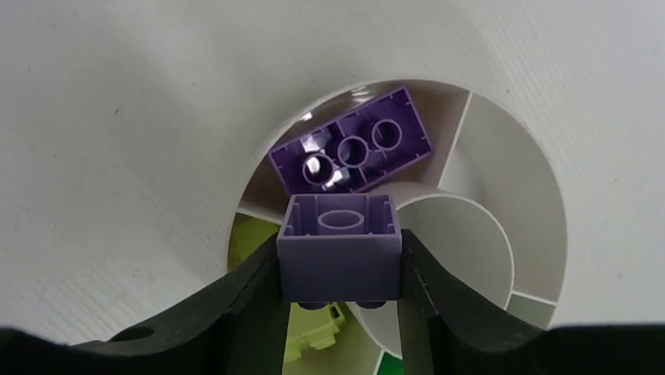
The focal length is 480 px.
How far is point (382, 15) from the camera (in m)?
0.275
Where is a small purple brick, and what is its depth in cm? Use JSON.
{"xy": [337, 246], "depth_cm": 12.2}
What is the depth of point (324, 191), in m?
0.193
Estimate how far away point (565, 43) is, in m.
0.308
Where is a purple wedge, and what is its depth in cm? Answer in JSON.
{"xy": [357, 143], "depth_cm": 19.4}
